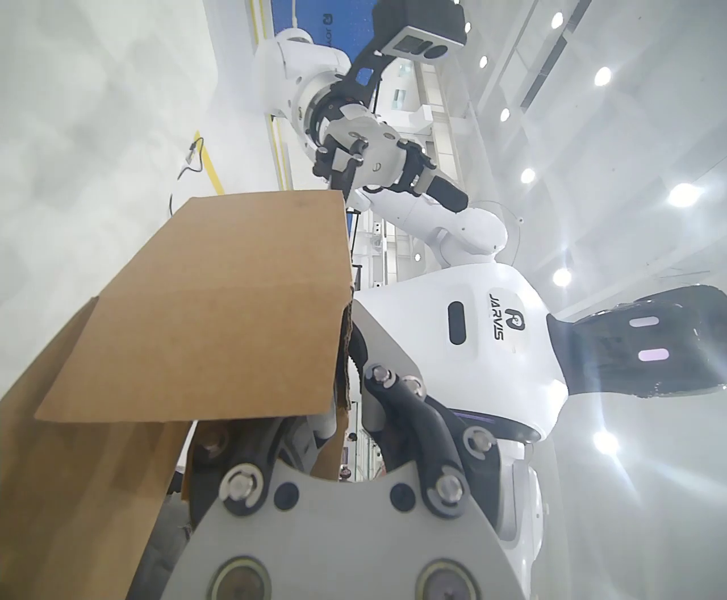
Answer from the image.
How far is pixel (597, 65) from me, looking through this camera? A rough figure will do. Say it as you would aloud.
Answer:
three hundred forty-four centimetres
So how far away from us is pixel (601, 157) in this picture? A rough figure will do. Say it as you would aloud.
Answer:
three hundred sixty-one centimetres
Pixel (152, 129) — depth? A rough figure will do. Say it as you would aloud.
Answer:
thirty-five centimetres
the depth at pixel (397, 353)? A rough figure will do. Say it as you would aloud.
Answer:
ten centimetres
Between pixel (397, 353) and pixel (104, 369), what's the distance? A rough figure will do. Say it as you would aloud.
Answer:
nine centimetres
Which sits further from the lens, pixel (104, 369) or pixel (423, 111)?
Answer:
pixel (423, 111)
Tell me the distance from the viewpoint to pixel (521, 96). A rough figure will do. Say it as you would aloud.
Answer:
four hundred sixty-seven centimetres
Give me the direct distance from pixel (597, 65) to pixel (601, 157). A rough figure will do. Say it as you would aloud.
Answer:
one hundred thirty-three centimetres
